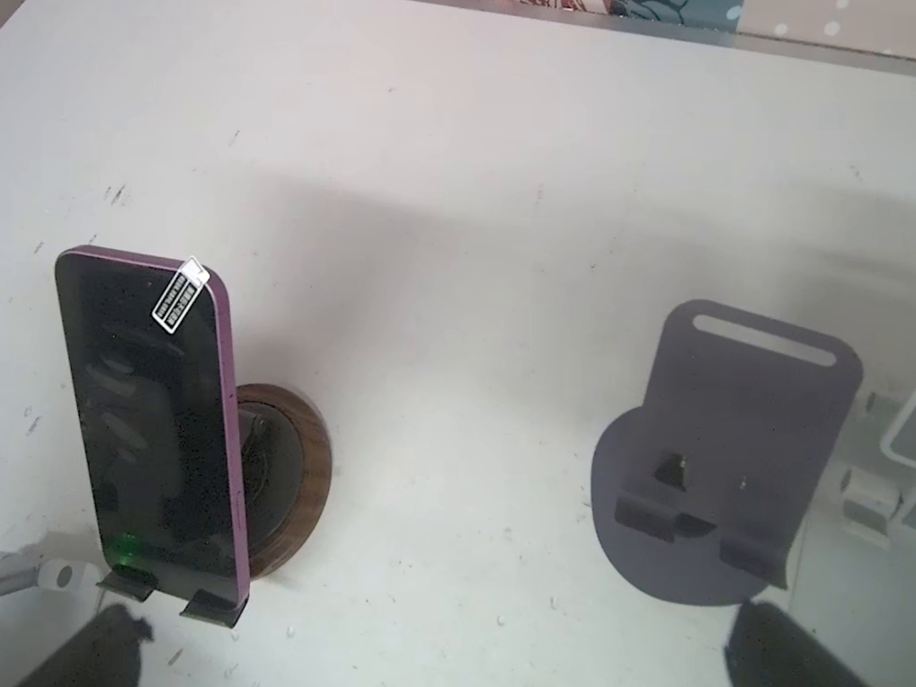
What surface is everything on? A scuffed white tabletop
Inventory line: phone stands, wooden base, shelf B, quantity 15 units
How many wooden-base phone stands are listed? 15 units
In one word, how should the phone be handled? Gently
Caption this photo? Phone on a stand beside an empty one
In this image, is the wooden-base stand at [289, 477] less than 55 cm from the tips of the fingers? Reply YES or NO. YES.
